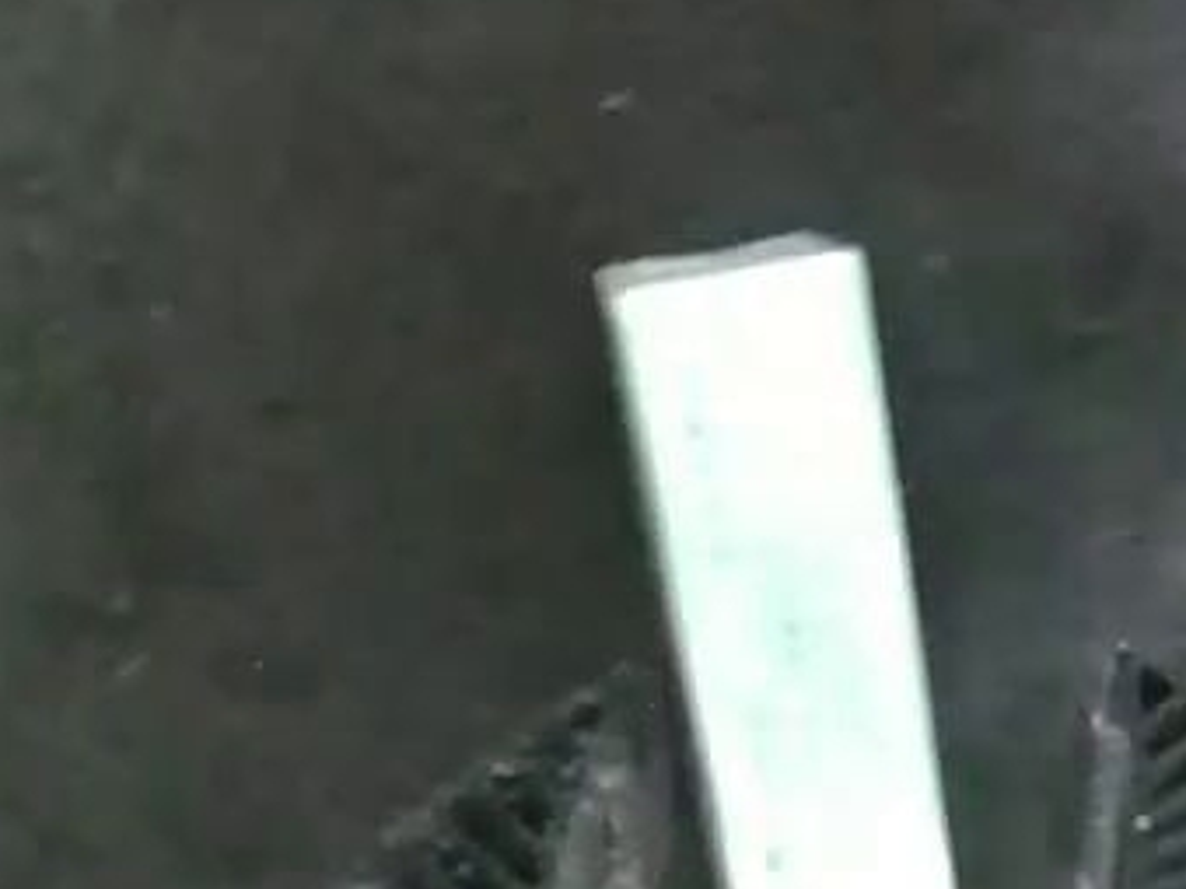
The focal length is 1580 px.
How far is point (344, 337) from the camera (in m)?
0.124
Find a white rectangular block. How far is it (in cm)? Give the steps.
Location: (746, 344)
Opposite edges: (684, 675), (918, 628)
Size in the image = √((918 − 684)² + (675 − 628)²) = 239 px
Actual size ≈ 1.9 cm
Depth = focal length × actual size / size in the image = 1580 × 1.9 / 239 = 12.6 cm
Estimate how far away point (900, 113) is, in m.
0.125
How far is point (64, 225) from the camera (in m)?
0.119
